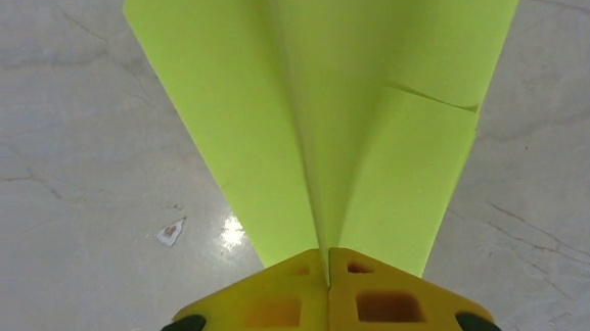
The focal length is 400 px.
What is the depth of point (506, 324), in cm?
9.9
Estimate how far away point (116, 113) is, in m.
0.113
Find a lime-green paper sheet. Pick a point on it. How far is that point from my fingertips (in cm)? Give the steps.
Where the fingertips would meet: at (329, 272), depth ≈ 9.3 cm
Lime-green paper sheet: at (319, 17), depth ≈ 9.8 cm
Ahead = object depth - fingertip depth = 9.8 - 9.3 = 0.5 cm
Right of the fingertips ≈ -0.2 cm
Down from the fingertips ≈ -6.0 cm
Distance = √(ahead² + right² + down²) = √(0.5² + (-0.2)² + (-6.0)²) = 6.0 cm
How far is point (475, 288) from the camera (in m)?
0.099
